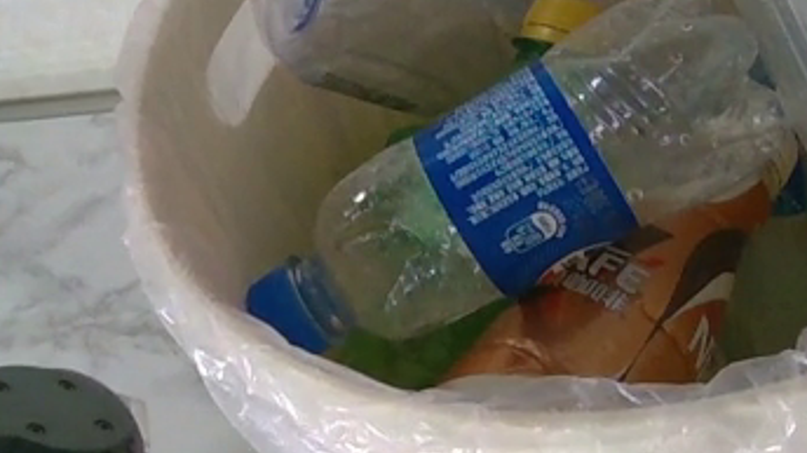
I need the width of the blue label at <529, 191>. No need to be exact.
Approximately 4 cm.

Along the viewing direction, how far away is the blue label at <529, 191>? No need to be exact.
Maybe 24 cm.

